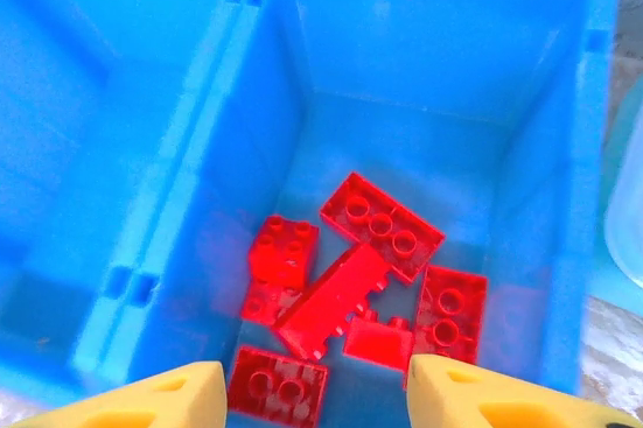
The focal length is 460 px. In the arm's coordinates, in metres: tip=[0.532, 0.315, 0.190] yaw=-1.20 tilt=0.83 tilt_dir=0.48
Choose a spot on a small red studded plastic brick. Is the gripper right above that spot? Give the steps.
Small red studded plastic brick: at (274, 387)
Going straight down, the gripper lands at: (352, 383)
Error right in the image ≈ -0.039 m
Error up in the image ≈ -0.001 m
Image right, in the arm's axes = (cos(yaw), sin(yaw)) = (cos(-1.20), sin(-1.20)) = (0.362, -0.932)
Image up, in the arm's axes = (-sin(yaw), cos(yaw)) = (0.932, 0.362)
Move = error right · image right + error up · image up = -0.039 · (0.362, -0.932) + (-0.001) · (0.932, 0.362) = (-0.015, 0.036) m
Target = tip + move = (0.532, 0.315) + (-0.015, 0.036) = (0.517, 0.351) m
Length of the move = √((-0.015)² + 0.036²) = 0.039 m
Lined up (within 0.02 m)? 0.039 ≥ 0.02, so no
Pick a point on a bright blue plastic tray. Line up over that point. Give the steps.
Bright blue plastic tray: at (152, 89)
Going straight down, the gripper lands at: (352, 383)
Error right in the image ≈ -0.132 m
Error up in the image ≈ 0.197 m
Image right, in the arm's axes = (cos(yaw), sin(yaw)) = (cos(-1.20), sin(-1.20)) = (0.362, -0.932)
Image up, in the arm's axes = (-sin(yaw), cos(yaw)) = (0.932, 0.362)
Move = error right · image right + error up · image up = -0.132 · (0.362, -0.932) + 0.197 · (0.932, 0.362) = (0.136, 0.194) m
Target = tip + move = (0.532, 0.315) + (0.136, 0.194) = (0.668, 0.509) m
Length of the move = √(0.136² + 0.194²) = 0.237 m
Lined up to begin with (within 0.02 m)? 0.237 ≥ 0.02, so no
